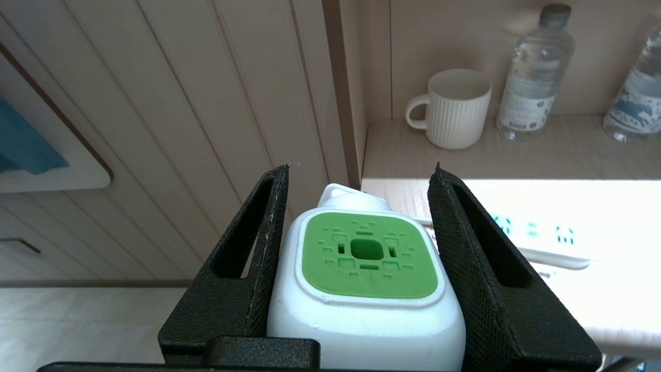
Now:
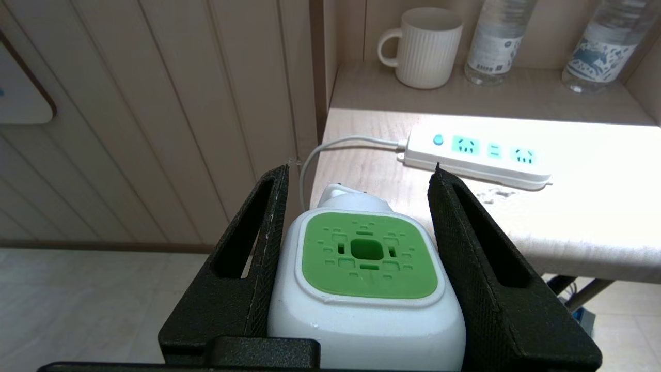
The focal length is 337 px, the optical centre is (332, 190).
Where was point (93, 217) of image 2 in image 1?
[147, 260]
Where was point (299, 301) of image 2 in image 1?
moved
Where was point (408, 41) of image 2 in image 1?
[436, 106]
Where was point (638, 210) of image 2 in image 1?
out of view
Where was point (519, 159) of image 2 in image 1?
[560, 239]
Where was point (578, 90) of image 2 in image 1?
[622, 138]
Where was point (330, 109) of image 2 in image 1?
[363, 178]
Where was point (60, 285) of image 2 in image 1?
[123, 322]
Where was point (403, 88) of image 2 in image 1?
[434, 148]
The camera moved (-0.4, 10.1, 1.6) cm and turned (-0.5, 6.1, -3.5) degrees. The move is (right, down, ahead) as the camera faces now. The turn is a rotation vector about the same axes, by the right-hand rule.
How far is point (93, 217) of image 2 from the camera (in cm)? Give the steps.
Same point in image 1: (147, 260)
Lens distortion: small
Corrected for the turn = (147, 260) rotated by (0.5, -6.1, 3.5) degrees = (93, 248)
Parallax in y = 248 - 217 = 31 px
Pixels from centre = 248 - 190 = 58 px
Depth = (focal length * move down - pixels from centre * move ahead) / parallax = (337 * 10.1 - 58 * 1.6) / 31 = (3403.7 - 92.8) / 31 = 3310.9 / 31 = 106.8 cm
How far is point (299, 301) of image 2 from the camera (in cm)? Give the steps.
Same point in image 1: it moved, so can't triangulate
Depth by eye: about 7.7 cm
